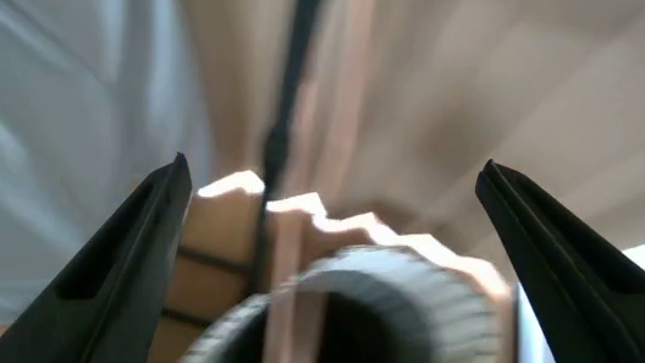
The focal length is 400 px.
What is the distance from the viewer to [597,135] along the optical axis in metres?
0.693

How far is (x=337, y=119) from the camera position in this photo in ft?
2.552

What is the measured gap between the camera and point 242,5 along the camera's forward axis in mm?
557

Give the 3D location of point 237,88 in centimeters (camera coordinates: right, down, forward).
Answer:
(-16.1, -17.4, 74.5)

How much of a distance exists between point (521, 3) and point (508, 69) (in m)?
0.118

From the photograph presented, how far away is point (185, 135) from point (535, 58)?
526mm

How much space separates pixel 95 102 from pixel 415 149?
599 mm

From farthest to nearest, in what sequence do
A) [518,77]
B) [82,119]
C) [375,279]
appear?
[375,279]
[518,77]
[82,119]

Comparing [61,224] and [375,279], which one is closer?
[61,224]

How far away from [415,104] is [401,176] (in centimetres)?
27.5

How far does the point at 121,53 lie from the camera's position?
0.421 meters

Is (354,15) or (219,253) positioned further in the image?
(219,253)

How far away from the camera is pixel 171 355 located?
92.2 cm

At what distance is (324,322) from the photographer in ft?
3.349

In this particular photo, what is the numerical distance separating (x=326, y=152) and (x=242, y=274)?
1.329 feet

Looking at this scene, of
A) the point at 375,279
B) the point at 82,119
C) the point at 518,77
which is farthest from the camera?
the point at 375,279

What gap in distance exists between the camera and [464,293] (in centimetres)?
73.7

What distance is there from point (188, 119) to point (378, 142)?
39.5 centimetres

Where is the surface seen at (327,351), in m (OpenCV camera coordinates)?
(0.013, 0.437, 1.008)

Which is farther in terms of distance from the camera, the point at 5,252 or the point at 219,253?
the point at 219,253

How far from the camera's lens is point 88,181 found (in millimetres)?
502

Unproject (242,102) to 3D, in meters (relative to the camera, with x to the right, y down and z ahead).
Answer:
(-0.160, -0.158, 0.789)

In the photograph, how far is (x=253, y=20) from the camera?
580mm
